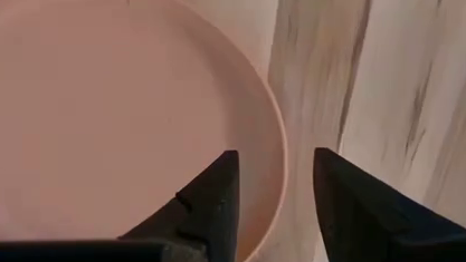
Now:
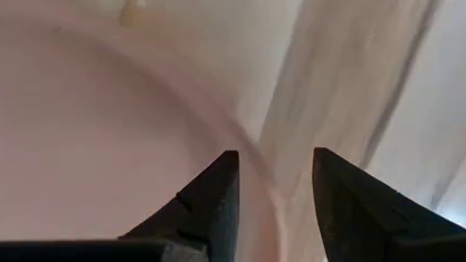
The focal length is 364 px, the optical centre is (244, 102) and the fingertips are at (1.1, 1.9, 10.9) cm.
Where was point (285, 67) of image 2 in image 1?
[279, 8]
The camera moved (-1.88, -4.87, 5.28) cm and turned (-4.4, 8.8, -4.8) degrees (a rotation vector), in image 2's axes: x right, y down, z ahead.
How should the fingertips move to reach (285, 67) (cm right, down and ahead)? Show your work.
In image 1: (279, 8)
Lens distortion: small
With the camera's turn undone = (279, 8) rotated by (4.4, -8.8, 4.8) degrees = (232, -21)
Parallax in y = -21 − 67 = -88 px
Pixels from centre = -21 − 102 = -123 px
Depth = (focal length × move down − pixels from centre × move ahead) / parallax = (364 × (-4.87) − (-123) × 5.28) / (-88) = (-1772.68 − (-649.44)) / (-88) = -1123.24 / (-88) = 12.8 cm
Right of the camera = (x − centre x) × depth / focal length = (285 − 244) × 12.8 / 364 = 1.4 cm
Down from the camera = (y − centre y) × depth / focal length = (67 − 102) × 12.8 / 364 = -1.2 cm
From the fingertips = (right, down, depth) − fingertips = (1.4, -1.2, 12.8) − (1.1, 1.9, 10.9) = (0.3, -3.1, 1.9) cm
Between the fingers? no
